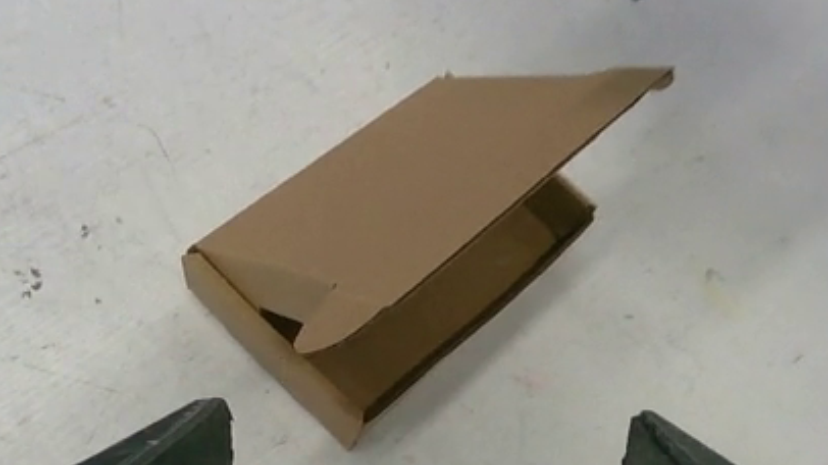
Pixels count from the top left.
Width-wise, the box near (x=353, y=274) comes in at 3.2 inches.
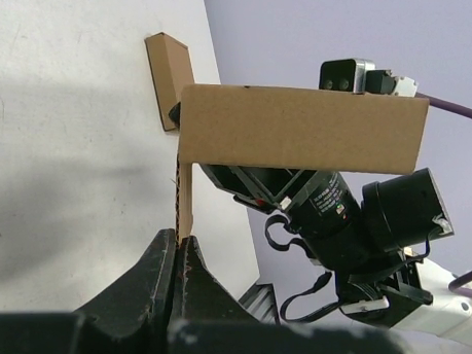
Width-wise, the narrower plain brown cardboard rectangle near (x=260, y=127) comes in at 1.0 inches.
